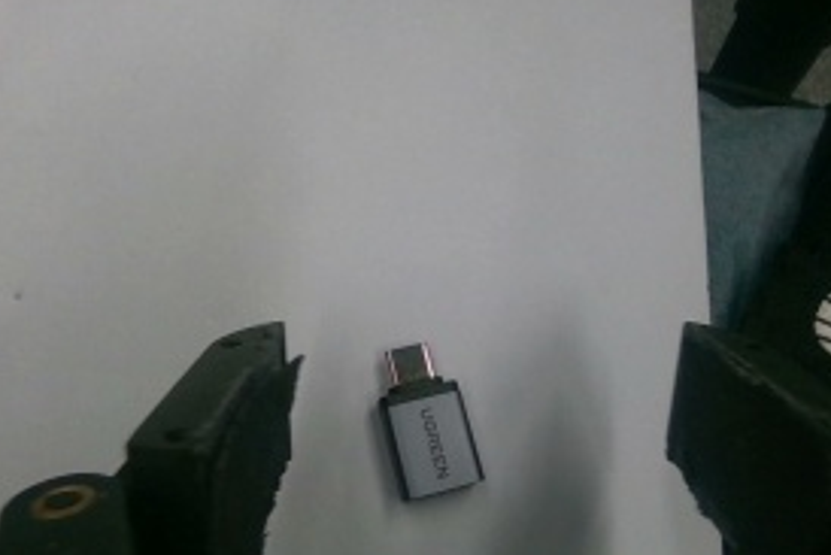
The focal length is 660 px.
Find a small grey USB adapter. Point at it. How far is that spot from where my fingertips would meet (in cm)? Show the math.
Where the fingertips would meet: pixel (484, 365), depth ≈ 11.2 cm
Small grey USB adapter: pixel (423, 404), depth ≈ 11.5 cm
Forward = object depth − fingertip depth = 11.5 − 11.2 = 0.3 cm
Right of the fingertips ≈ -1.0 cm
Down from the fingertips ≈ 0.7 cm
Distance = √(forward² + right² + down²) = √(0.3² + (-1.0)² + 0.7²) = 1.3 cm
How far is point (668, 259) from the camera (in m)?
0.137
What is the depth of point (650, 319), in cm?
13.2
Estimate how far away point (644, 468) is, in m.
0.122
